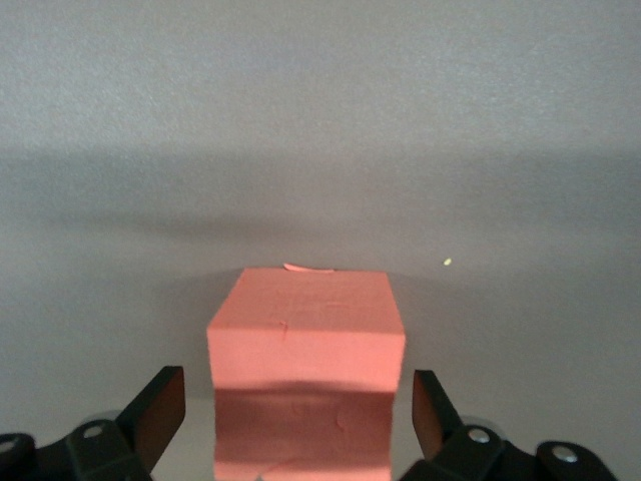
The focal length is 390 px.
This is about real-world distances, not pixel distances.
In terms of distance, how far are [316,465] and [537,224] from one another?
12.8cm

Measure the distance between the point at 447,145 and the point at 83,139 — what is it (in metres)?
0.15

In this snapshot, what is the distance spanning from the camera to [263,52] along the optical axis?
0.15m

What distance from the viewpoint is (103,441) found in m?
0.10

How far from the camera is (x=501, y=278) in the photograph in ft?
0.56

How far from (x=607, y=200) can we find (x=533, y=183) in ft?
0.11

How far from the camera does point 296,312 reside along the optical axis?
0.13 meters

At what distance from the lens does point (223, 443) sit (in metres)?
0.12

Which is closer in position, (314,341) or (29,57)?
(314,341)

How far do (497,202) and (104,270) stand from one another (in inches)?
6.83

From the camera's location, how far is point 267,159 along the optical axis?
0.522 feet

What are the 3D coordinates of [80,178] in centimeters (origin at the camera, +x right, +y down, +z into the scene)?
(-10.3, -2.8, 16.3)

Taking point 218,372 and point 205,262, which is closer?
point 218,372

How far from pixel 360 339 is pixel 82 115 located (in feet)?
0.46

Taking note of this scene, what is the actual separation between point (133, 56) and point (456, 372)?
193mm

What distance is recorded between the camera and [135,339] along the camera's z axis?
18.2 centimetres

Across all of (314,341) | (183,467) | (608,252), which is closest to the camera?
(314,341)

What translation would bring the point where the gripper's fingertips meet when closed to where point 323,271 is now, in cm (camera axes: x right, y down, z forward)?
(1.0, -5.1, 0.5)

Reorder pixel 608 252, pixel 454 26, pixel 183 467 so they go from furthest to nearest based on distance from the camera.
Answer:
1. pixel 183 467
2. pixel 608 252
3. pixel 454 26

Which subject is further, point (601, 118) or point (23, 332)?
point (23, 332)

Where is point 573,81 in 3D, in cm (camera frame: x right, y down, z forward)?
(9.7, -6.3, 14.9)

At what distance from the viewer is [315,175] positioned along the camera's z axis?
160 mm

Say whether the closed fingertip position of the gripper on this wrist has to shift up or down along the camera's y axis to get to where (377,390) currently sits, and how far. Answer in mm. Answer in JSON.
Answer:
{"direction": "up", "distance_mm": 18}

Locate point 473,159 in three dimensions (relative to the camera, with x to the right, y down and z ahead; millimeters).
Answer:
(61, -34, 157)

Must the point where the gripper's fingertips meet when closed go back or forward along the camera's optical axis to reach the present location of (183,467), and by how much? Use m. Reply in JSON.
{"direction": "forward", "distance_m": 0.036}

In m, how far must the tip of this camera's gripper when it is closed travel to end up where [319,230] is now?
0.07

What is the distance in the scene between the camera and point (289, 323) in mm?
122
